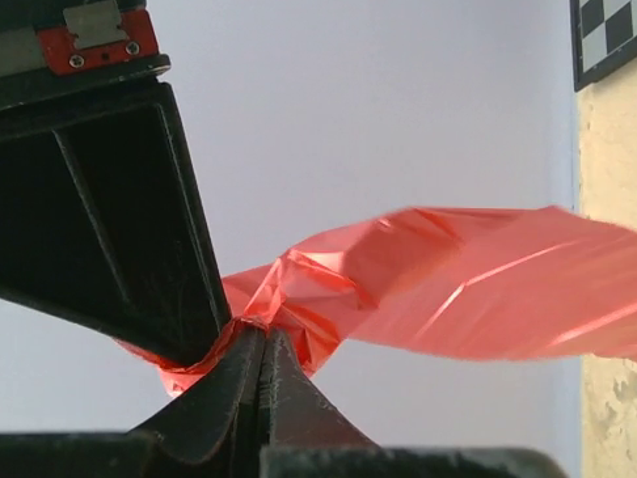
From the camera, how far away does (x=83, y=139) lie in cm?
10.7

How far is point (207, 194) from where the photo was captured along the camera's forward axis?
22.77 inches

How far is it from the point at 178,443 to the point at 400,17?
63.0 centimetres

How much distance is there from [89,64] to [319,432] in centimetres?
7.5

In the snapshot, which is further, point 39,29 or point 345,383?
point 345,383

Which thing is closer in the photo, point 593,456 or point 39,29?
point 39,29

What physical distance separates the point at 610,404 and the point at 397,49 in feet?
1.475

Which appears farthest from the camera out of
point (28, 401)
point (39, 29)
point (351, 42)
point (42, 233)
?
point (351, 42)

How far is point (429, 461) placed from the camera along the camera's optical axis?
0.109 feet

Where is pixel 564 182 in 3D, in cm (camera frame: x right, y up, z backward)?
(28.8, 6.6, -61.3)

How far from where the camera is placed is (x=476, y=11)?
62.6 centimetres

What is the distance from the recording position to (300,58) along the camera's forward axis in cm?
60.0

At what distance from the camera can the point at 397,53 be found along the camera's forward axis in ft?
2.009

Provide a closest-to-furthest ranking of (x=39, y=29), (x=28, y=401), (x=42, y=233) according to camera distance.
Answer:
(x=39, y=29)
(x=42, y=233)
(x=28, y=401)

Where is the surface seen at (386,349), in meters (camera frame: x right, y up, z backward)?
(0.077, -0.127, -0.590)

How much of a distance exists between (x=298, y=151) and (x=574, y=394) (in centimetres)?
41.8

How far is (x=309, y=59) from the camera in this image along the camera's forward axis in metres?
0.601

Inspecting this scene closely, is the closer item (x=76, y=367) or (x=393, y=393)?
(x=76, y=367)

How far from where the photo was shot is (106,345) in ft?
1.799

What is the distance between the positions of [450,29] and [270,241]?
33.2 centimetres

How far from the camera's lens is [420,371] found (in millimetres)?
592

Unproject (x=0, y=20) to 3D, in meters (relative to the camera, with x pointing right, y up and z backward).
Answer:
(-0.053, 0.037, -0.083)

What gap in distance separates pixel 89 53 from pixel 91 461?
8.0 centimetres
